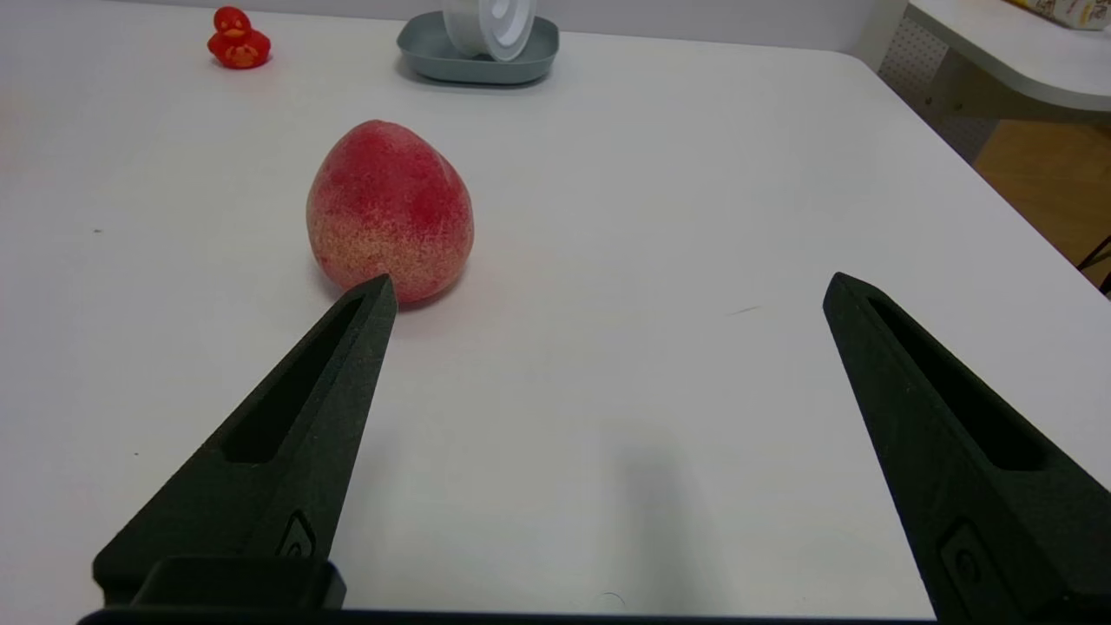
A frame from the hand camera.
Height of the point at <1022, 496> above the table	4.8 inches
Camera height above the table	7.2 inches
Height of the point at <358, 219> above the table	2.2 inches
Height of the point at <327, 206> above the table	2.2 inches
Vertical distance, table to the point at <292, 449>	4.6 inches
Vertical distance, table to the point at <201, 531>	4.7 inches
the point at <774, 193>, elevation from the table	0.0 inches
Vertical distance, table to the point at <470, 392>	0.0 inches
